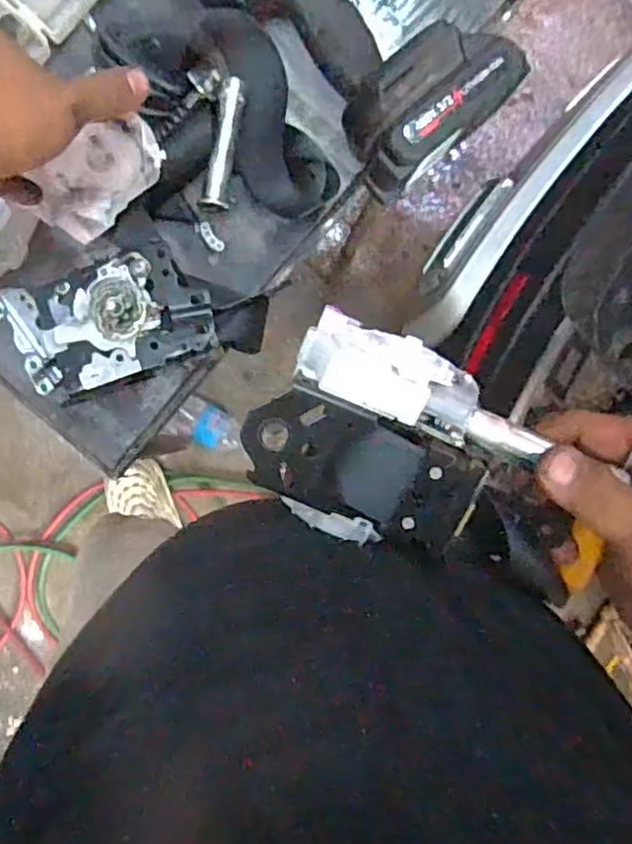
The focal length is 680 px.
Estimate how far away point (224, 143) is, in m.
0.51
